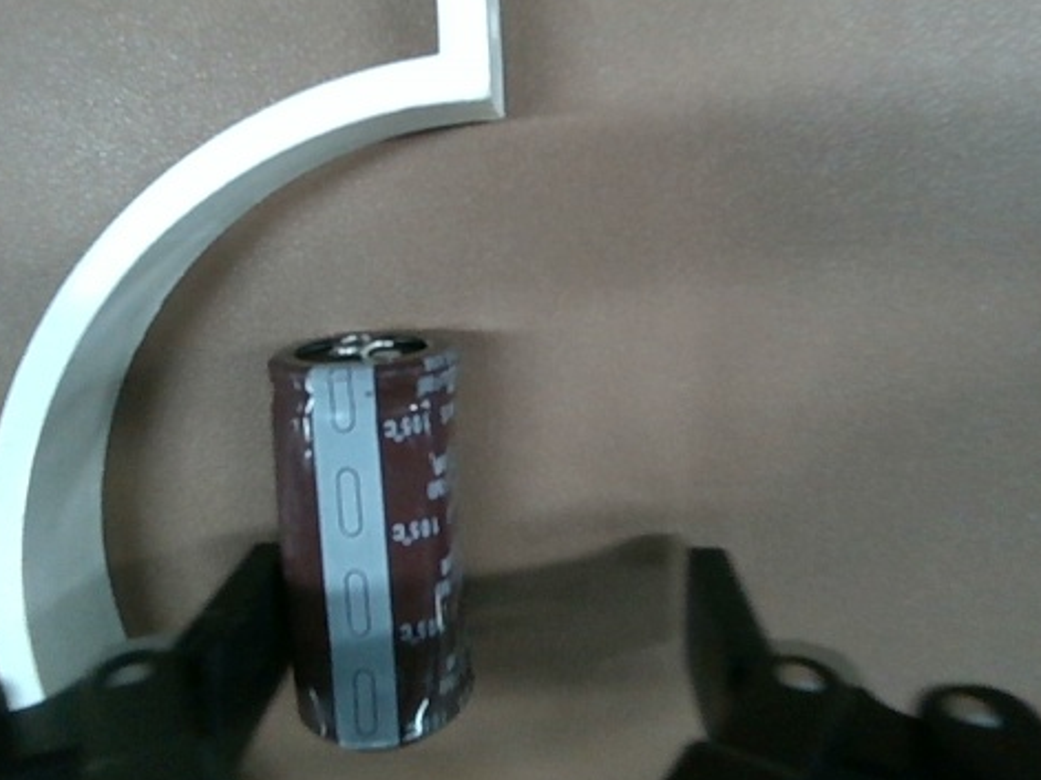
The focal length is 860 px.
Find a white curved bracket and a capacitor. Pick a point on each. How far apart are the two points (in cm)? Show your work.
White curved bracket: pixel (51, 613), depth ≈ 14.1 cm
Capacitor: pixel (365, 398), depth ≈ 12.6 cm
Gap in the image plane ≈ 6.7 cm
Depth gap = 14.1 − 12.6 = 1.5 cm
Straight-line distance = √(gap in the image plane² + depth gap²) = √(6.7² + 1.5²) = 6.9 cm
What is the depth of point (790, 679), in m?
0.110
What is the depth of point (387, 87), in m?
0.122
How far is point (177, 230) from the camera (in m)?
0.130
